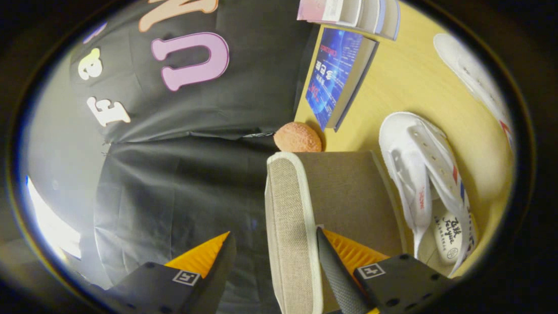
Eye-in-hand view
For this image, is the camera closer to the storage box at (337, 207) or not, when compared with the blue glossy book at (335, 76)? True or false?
True.
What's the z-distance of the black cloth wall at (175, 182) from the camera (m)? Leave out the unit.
0.684
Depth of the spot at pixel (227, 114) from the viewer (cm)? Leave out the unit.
74.1
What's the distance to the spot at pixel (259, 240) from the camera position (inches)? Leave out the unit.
23.0
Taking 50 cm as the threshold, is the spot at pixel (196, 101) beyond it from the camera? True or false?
True.
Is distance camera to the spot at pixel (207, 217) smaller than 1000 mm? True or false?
True.
